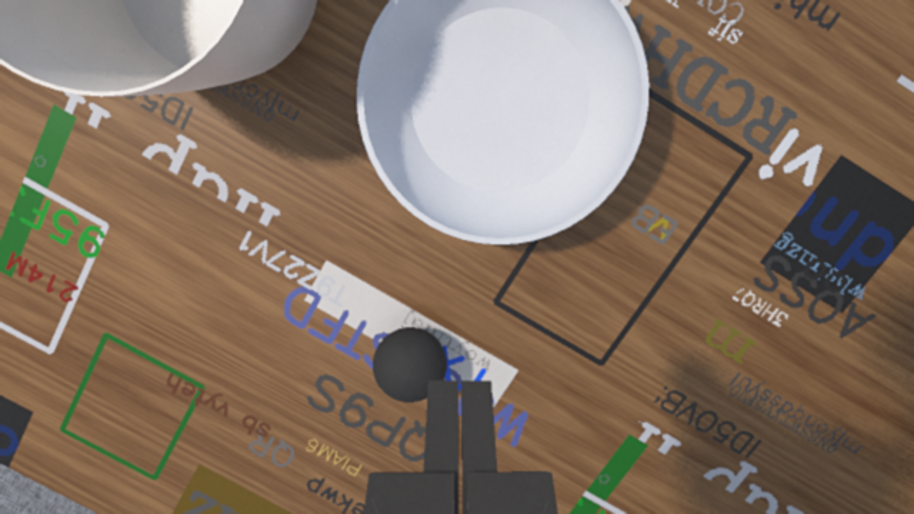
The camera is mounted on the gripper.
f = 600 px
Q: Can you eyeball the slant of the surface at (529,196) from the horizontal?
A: ~39°
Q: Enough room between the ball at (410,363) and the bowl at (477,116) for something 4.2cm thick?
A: yes
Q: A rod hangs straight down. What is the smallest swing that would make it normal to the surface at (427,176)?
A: ~42°
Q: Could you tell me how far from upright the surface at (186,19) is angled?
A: ~90°
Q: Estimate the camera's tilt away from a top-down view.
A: ~14°
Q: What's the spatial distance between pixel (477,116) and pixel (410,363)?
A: ~13.8cm
